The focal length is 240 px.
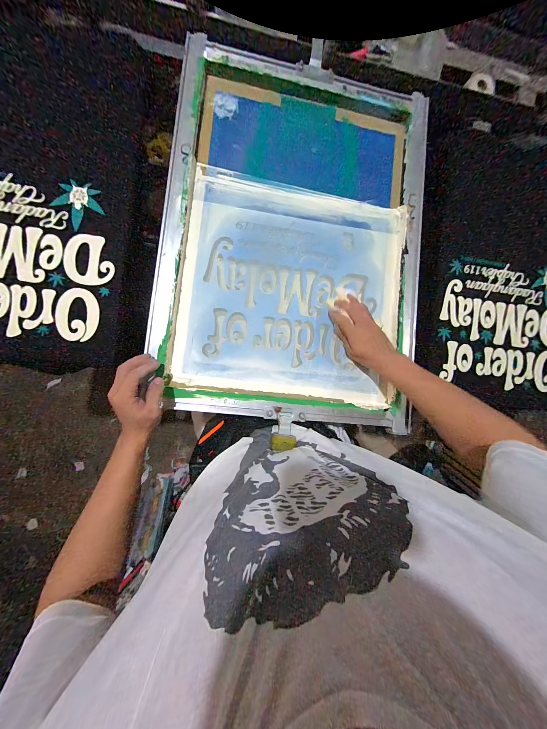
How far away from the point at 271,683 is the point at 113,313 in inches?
23.37

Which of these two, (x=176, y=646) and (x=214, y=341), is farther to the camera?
(x=214, y=341)

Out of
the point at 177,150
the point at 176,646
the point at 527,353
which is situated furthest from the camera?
the point at 527,353

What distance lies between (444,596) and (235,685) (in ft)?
0.45

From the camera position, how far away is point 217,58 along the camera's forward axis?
49.4 cm

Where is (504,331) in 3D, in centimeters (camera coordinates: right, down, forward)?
(58.0, -8.2, 58.9)

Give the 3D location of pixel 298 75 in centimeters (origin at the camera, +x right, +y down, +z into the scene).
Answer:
(5.6, -64.0, 52.1)

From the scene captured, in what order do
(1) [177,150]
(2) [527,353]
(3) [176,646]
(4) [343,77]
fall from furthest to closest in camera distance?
(2) [527,353] > (4) [343,77] > (1) [177,150] > (3) [176,646]

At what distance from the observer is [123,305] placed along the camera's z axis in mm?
532

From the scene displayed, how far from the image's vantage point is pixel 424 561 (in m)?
0.17

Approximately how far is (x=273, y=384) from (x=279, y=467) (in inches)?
7.08

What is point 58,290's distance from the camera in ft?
1.58

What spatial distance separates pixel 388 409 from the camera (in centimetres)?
48.5

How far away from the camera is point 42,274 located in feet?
1.57

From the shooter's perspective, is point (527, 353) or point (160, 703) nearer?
point (160, 703)

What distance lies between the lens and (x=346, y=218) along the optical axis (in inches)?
20.97

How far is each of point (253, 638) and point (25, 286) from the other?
675 millimetres

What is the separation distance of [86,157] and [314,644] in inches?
37.36

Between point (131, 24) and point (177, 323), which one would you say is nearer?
point (177, 323)

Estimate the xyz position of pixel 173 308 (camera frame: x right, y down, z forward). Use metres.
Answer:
(-0.190, -0.107, 0.446)

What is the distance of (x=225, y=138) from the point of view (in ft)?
1.69

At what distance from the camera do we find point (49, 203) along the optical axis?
1.645 feet

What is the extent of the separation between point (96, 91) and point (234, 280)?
1.946ft
